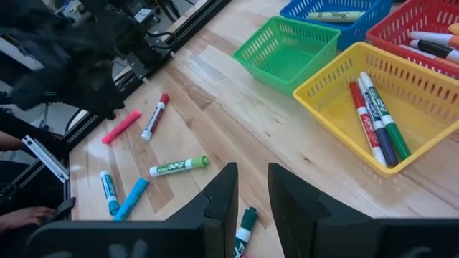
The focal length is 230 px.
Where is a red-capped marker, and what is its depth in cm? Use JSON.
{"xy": [366, 120], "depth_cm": 28.7}
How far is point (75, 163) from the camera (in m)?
0.615
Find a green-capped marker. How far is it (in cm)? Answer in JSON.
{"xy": [198, 162], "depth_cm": 38.3}
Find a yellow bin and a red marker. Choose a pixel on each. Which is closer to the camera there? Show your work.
Yellow bin: pixel (418, 92), depth: about 26.2 cm
Red marker: pixel (147, 133), depth: about 49.9 cm
Depths: 26.2 < 49.9
Closer: yellow bin
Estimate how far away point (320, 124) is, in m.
0.330
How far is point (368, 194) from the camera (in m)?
0.256
